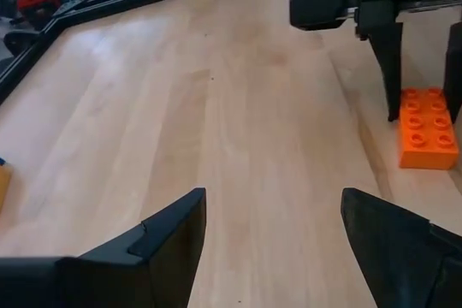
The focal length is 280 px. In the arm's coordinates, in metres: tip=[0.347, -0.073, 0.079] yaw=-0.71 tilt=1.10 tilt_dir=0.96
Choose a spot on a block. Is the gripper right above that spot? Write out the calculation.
Block: pixel (429, 128)
Spot straight below the gripper: (291, 279)
Gap right in the image ≈ 0.108 m
Gap up in the image ≈ 0.086 m
Image right, in the arm's axes = (cos(yaw), sin(yaw)) = (cos(-0.71), sin(-0.71)) = (0.758, -0.652)
Image up, in the arm's axes = (-sin(yaw), cos(yaw)) = (0.652, 0.758)
Move = gap right * image right + gap up * image up = 0.108 * (0.758, -0.652) + 0.086 * (0.652, 0.758) = (0.138, -0.005) m
Target = tip + move = (0.347, -0.073) + (0.138, -0.005) = (0.485, -0.078) m
Length of the move = sqrt(0.138^2 + (-0.005)^2) = 0.138 m
Lined up (within 0.02 m)? 0.138 >= 0.02, so no
